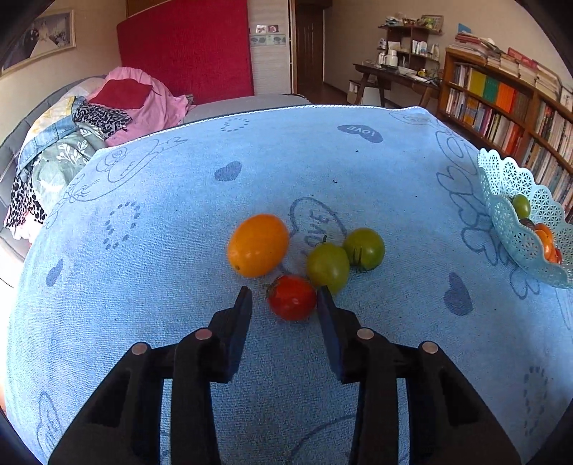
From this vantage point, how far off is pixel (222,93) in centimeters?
231.2 cm
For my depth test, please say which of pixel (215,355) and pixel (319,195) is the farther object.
pixel (319,195)
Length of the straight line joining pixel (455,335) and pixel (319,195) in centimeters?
16.7 cm
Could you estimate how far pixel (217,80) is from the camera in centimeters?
218.4 cm
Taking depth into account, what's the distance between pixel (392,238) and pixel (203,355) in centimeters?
15.9 cm
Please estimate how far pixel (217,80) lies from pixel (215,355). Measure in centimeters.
302.6 cm
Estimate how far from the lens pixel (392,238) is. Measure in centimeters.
16.6 cm
